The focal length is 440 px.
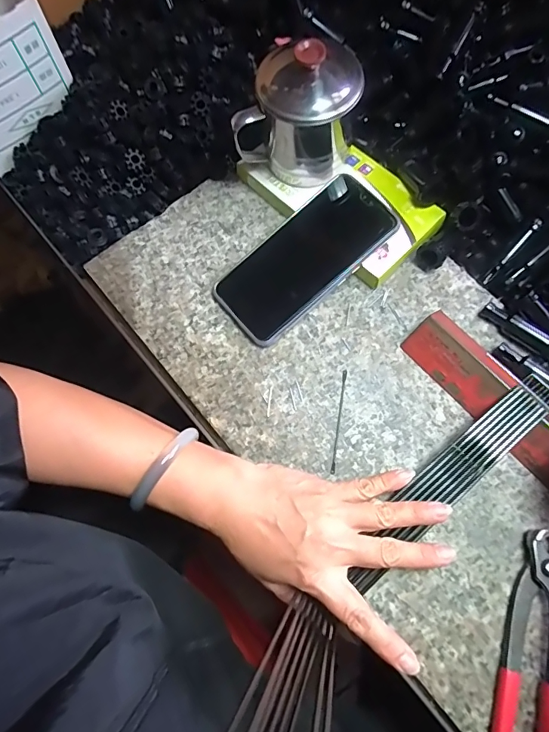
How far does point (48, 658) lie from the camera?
0.232 m

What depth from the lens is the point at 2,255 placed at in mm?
1147

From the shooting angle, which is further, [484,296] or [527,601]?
[484,296]

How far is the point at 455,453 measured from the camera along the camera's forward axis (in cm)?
33.0

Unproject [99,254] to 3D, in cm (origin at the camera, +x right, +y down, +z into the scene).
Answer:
(-16.3, -10.4, 41.3)

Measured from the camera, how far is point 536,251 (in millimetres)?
375

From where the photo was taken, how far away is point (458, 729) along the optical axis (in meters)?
0.294

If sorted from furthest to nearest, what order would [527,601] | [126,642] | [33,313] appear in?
1. [33,313]
2. [527,601]
3. [126,642]

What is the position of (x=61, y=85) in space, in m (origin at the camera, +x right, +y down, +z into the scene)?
(-0.203, -0.268, 0.423)

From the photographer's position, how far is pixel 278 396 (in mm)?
364

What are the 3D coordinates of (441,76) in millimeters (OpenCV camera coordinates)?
(141, -244, 375)

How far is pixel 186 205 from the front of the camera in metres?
0.430

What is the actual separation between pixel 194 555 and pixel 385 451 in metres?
0.252

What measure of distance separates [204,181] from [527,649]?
465 millimetres

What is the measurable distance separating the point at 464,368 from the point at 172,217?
11.66 inches

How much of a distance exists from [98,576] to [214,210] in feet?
1.060

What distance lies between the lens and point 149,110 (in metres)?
0.407

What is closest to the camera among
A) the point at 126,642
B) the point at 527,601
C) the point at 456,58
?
the point at 126,642

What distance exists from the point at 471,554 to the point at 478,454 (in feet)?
0.239

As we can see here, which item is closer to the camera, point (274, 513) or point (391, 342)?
point (274, 513)

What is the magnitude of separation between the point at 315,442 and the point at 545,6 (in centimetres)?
40.3

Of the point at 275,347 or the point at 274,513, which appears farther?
the point at 275,347

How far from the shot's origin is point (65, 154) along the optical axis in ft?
1.389
